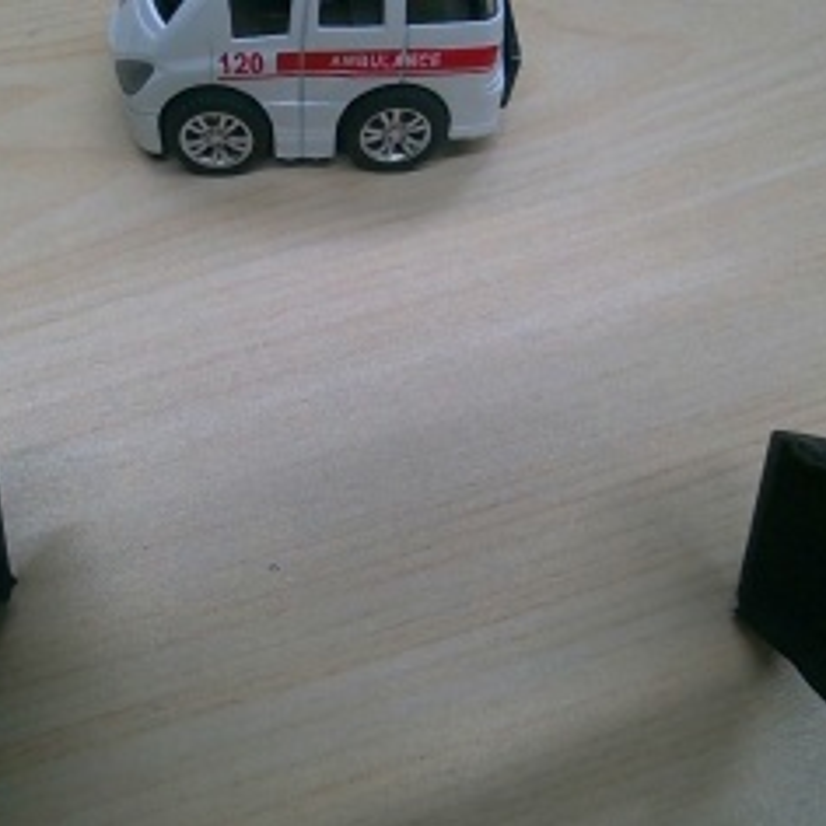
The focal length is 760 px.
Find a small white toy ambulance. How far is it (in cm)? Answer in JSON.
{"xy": [295, 78], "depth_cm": 11.2}
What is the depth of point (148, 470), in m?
0.103
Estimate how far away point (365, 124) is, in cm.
11.8
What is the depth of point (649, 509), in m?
0.100
